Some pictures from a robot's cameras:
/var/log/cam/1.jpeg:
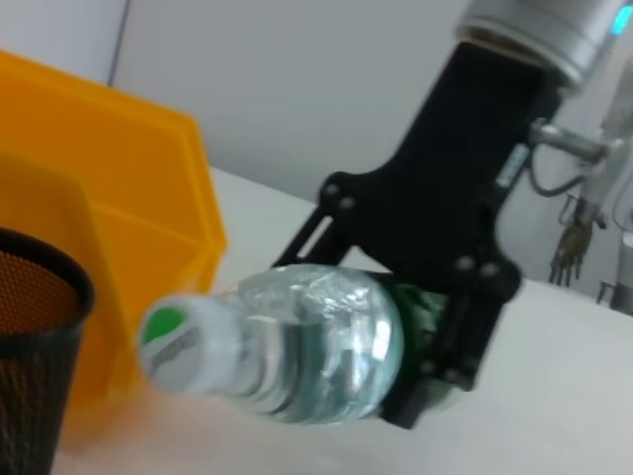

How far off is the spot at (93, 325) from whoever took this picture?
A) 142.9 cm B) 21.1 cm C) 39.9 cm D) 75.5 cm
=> C) 39.9 cm
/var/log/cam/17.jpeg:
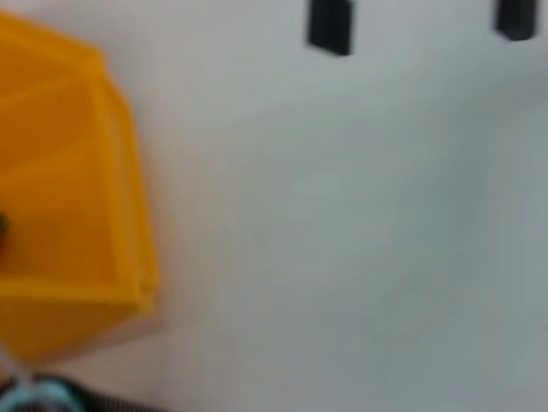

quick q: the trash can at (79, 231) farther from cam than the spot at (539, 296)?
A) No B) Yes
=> B) Yes
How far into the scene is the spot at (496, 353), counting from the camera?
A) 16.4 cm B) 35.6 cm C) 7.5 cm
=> B) 35.6 cm
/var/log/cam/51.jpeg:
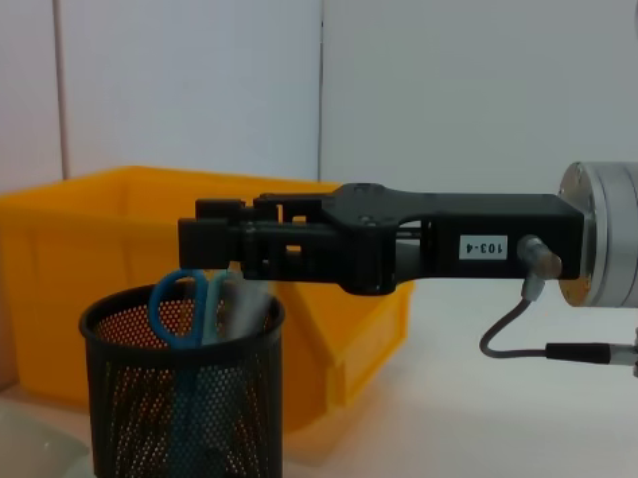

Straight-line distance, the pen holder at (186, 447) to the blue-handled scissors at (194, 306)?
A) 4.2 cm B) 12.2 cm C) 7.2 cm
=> C) 7.2 cm
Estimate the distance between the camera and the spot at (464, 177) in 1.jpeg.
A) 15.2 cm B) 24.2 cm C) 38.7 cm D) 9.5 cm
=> C) 38.7 cm
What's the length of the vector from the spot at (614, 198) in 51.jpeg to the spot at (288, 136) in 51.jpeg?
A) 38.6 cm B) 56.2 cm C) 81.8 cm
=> B) 56.2 cm
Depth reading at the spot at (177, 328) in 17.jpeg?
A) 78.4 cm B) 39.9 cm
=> B) 39.9 cm
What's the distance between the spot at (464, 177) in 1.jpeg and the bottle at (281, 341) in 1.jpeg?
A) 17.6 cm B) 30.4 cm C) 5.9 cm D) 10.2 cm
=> D) 10.2 cm
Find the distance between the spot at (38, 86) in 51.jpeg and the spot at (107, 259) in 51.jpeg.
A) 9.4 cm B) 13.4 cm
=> B) 13.4 cm
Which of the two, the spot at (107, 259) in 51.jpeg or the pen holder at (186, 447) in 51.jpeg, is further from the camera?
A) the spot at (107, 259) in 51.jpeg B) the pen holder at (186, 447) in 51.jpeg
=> A) the spot at (107, 259) in 51.jpeg
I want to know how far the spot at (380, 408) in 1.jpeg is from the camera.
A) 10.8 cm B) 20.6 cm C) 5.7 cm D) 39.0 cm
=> D) 39.0 cm
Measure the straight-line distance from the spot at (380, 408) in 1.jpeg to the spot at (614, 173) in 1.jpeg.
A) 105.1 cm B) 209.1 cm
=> B) 209.1 cm
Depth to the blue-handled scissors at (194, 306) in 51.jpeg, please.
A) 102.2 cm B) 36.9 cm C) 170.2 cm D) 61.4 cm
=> B) 36.9 cm
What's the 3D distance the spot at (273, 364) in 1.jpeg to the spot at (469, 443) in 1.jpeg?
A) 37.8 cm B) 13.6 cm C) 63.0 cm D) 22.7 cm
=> D) 22.7 cm
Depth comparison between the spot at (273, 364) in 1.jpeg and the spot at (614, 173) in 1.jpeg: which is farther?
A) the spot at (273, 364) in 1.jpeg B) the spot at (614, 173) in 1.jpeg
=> B) the spot at (614, 173) in 1.jpeg
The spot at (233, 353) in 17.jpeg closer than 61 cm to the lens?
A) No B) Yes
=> B) Yes
